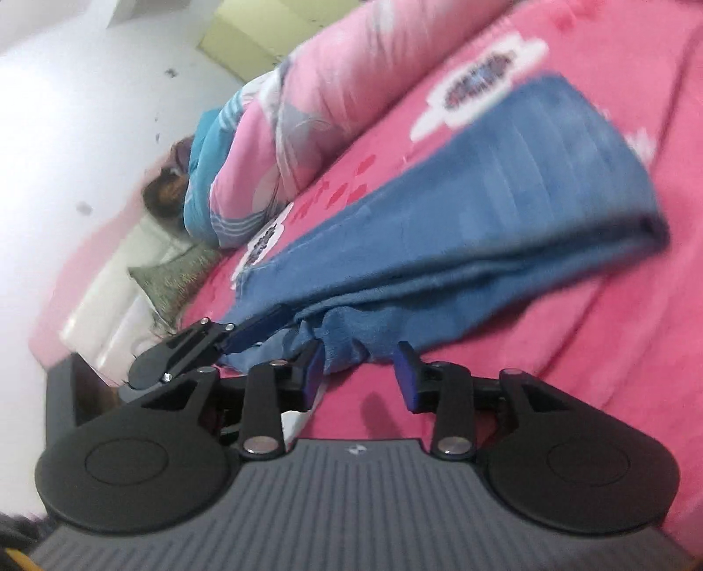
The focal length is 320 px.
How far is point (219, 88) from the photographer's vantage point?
194.2cm

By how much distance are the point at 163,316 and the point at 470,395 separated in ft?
3.729

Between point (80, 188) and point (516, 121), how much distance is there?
1712 mm

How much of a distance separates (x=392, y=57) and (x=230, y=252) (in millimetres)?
815

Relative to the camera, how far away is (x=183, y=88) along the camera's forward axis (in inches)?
67.74

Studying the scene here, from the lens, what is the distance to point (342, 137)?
26.59 inches

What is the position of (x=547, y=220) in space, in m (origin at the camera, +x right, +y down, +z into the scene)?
(0.088, -0.024, 0.133)

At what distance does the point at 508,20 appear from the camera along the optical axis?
1.457 ft

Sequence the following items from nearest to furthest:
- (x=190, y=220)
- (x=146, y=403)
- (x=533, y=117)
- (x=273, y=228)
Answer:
(x=146, y=403)
(x=533, y=117)
(x=273, y=228)
(x=190, y=220)

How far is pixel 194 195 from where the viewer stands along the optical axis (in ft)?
3.026

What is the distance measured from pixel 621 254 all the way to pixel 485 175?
0.102 m

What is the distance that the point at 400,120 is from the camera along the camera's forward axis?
0.537 m

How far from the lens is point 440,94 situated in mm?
456

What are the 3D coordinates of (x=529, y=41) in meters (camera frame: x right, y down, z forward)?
(0.247, -0.331, 0.334)

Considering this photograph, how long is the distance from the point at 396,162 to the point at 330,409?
33.4 cm

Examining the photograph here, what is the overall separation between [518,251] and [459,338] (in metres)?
0.052

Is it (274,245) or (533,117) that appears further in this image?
(274,245)

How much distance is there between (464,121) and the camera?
33.0 cm

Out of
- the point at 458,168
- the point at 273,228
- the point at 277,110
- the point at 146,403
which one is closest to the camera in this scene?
the point at 146,403

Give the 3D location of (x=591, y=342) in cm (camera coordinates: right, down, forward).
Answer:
(8.9, 2.7, 10.0)

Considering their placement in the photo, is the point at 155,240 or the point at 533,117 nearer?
the point at 533,117

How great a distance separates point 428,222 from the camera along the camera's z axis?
20.8cm

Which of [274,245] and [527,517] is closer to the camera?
[527,517]
